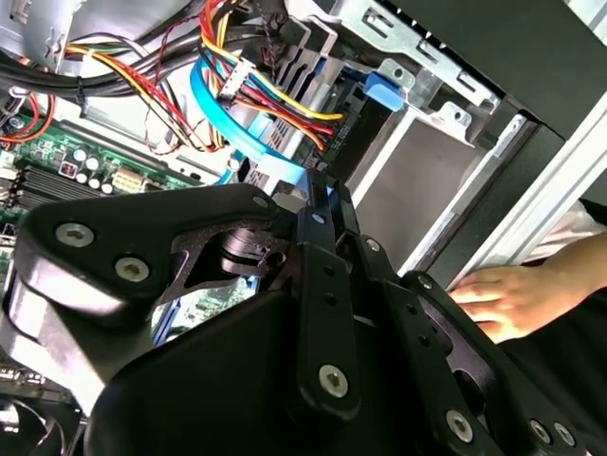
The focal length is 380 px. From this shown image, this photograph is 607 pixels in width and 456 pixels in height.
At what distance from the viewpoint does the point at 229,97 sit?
0.140 metres

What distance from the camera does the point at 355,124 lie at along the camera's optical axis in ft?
0.525

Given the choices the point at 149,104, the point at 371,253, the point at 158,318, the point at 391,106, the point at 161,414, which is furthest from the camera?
the point at 158,318

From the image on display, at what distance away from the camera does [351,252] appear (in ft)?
0.407

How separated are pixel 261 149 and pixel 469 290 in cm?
36.0

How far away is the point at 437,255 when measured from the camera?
0.183 m

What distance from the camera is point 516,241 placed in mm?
433

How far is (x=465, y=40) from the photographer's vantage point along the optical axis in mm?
136

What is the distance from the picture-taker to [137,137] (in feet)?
0.936

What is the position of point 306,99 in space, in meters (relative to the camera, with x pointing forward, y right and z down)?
(0.171, 0.002, -0.058)

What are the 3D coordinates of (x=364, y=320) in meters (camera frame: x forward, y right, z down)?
(0.096, 0.016, 0.024)

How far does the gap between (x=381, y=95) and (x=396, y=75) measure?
0.011 meters

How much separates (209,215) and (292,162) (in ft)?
0.206

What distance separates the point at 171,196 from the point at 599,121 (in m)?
0.449

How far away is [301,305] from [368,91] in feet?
0.336

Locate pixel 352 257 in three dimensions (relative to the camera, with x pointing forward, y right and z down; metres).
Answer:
(0.122, 0.016, 0.010)

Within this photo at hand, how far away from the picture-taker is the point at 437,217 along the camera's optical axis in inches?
7.13

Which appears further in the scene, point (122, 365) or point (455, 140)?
point (455, 140)

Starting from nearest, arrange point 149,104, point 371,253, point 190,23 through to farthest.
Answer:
1. point 371,253
2. point 149,104
3. point 190,23

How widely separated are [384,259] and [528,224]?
1.250 feet

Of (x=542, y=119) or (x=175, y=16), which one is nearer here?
(x=542, y=119)

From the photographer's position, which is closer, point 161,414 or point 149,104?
point 161,414

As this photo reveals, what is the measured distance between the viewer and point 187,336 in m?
0.070
